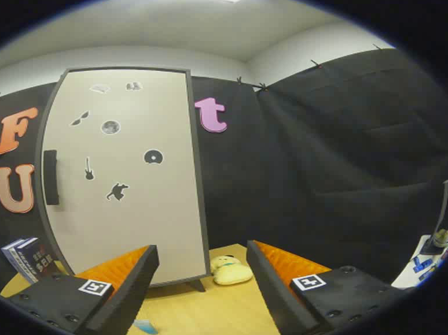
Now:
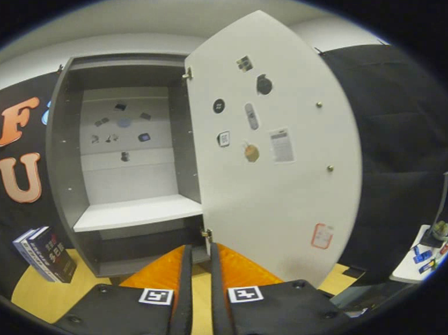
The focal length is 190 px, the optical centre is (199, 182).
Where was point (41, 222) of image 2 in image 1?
[31, 233]
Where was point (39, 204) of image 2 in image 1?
[30, 215]
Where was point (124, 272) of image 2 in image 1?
hidden
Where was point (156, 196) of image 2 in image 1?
hidden
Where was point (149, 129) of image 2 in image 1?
hidden
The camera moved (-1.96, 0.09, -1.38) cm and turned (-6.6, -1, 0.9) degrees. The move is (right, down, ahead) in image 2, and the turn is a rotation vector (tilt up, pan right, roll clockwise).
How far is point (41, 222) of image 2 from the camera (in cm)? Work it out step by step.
Same point in image 1: (31, 233)
Lens distortion: too large to triangulate
Estimated depth: about 66.8 cm
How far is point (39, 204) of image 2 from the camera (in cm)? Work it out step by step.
Same point in image 1: (30, 215)
Lens distortion: too large to triangulate
Estimated depth: about 65.9 cm
